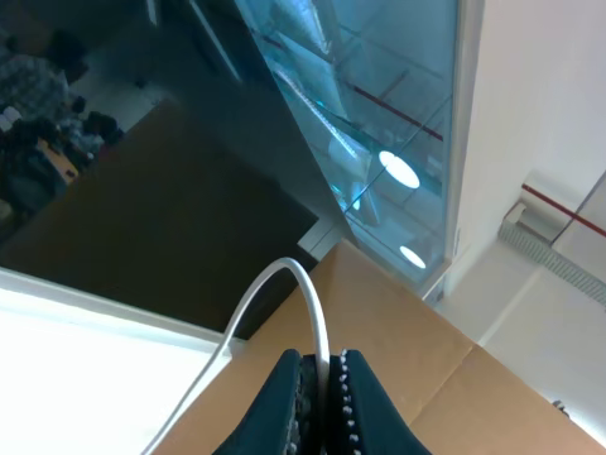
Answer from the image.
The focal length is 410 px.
Taking 2 meters as the threshold, is point (317, 202) beyond it from the camera? Answer yes or no. -> No
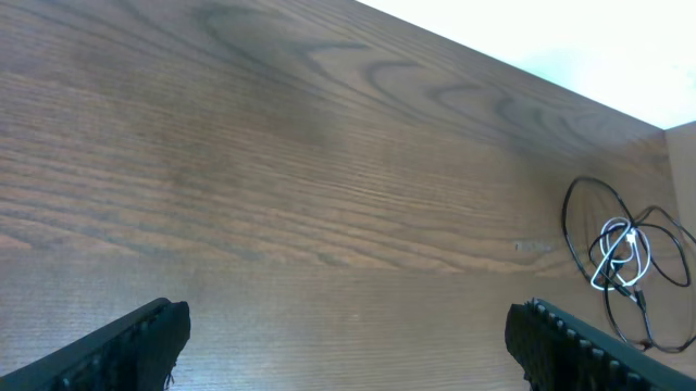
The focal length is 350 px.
Taking 0.8 meters as the threshold, is point (534, 216) beyond it from the camera? Answer yes or no. -> No
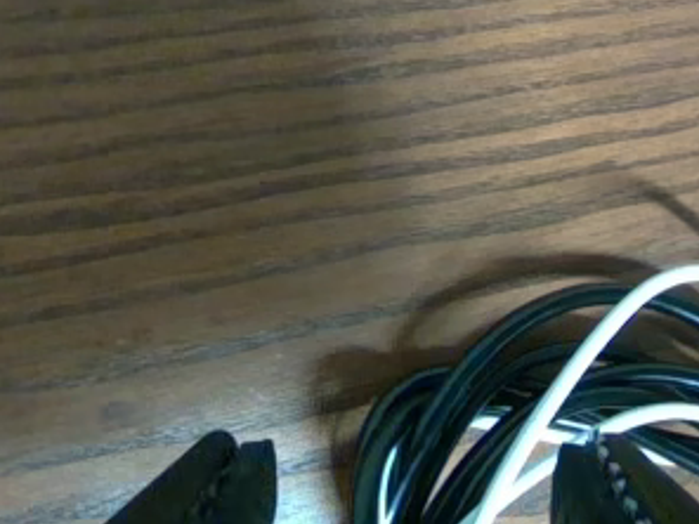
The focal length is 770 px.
Taking 0.3 meters as the threshold, is point (641, 171) beyond it from the camera? Answer yes or no. -> No
